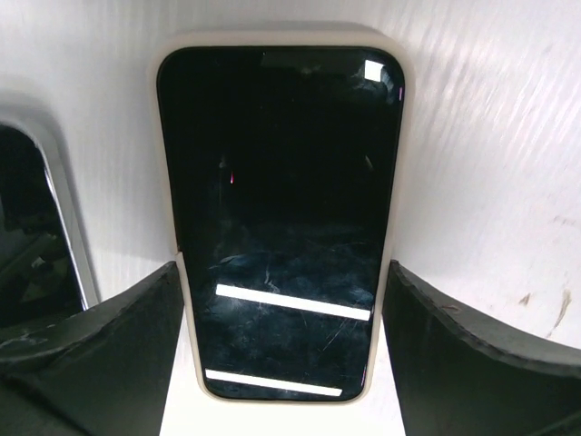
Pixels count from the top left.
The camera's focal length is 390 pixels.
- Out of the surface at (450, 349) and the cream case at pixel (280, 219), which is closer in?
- The surface at (450, 349) is closest.
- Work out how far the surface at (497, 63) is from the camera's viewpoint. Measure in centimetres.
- The camera is 11.6 centimetres from the surface at (497, 63).
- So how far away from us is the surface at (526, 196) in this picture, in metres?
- That's 0.135 metres.
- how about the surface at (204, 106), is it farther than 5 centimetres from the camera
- yes
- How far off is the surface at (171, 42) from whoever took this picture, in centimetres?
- I'd estimate 10.9 centimetres.
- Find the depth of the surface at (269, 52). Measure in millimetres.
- The camera is 106 millimetres from the surface at (269, 52).
